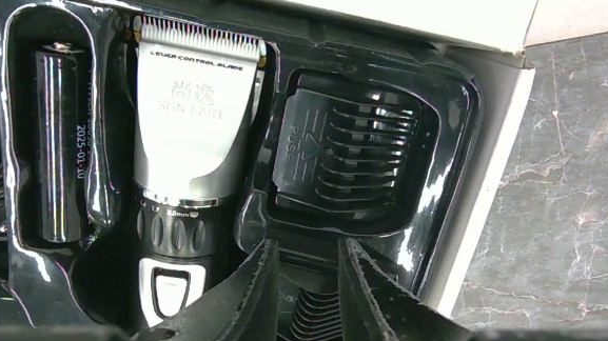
the clipper near x=201, y=62 distance from viewpoint ... 5.9 inches.
the black cylinder near x=62, y=61 distance from fingertips ... 3.7 inches.
sideways alignment to the clipper near x=201, y=62 ... 1.4 inches to the left.
